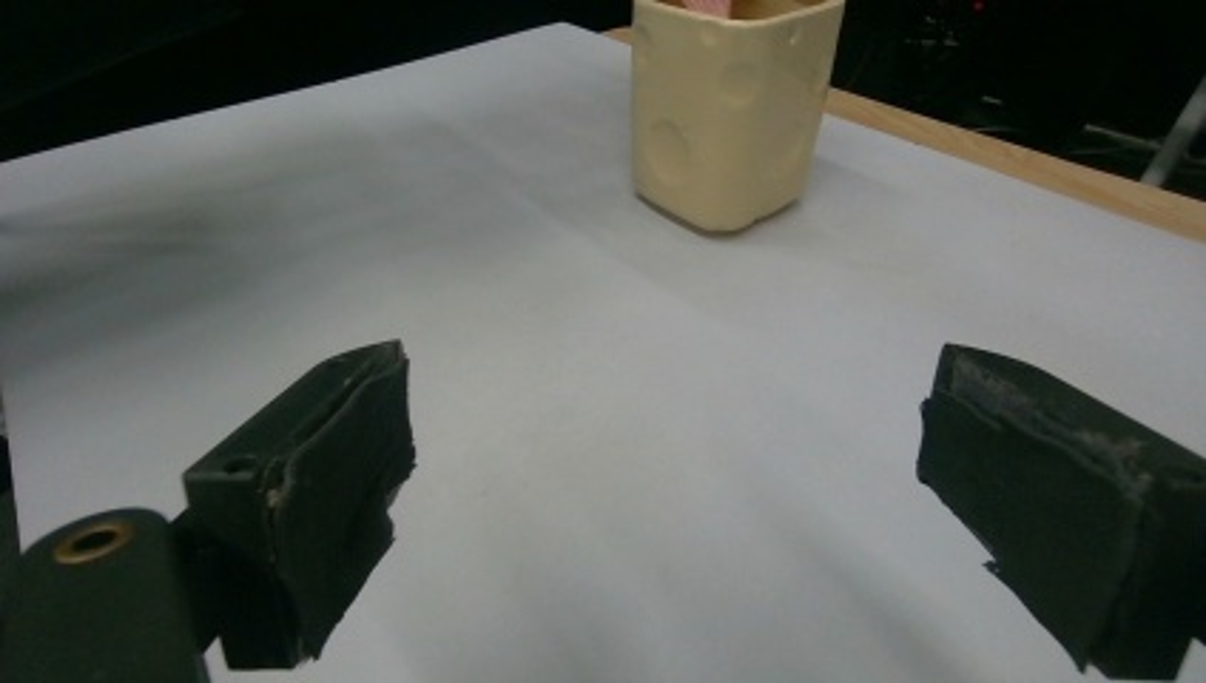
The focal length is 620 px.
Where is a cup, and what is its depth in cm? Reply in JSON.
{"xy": [729, 75], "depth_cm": 27.1}
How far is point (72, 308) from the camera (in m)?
0.304
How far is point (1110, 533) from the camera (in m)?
0.062
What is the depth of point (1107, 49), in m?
1.380
